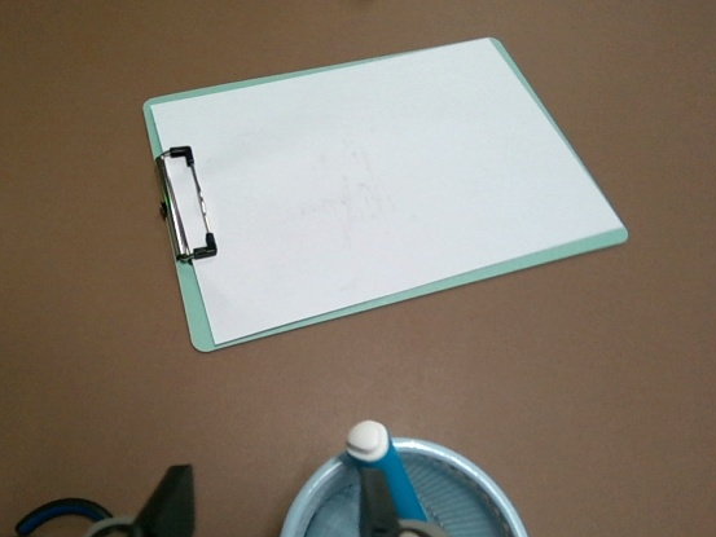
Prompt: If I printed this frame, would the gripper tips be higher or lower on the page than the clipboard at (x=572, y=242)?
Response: In the frame, the gripper tips appear lower than the clipboard at (x=572, y=242).

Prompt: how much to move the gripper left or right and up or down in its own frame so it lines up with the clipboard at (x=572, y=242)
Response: Shift 193 mm to the right and 87 mm up.

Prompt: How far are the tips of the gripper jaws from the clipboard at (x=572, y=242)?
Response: About 286 mm from the clipboard at (x=572, y=242).

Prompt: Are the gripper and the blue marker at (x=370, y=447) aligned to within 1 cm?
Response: No.

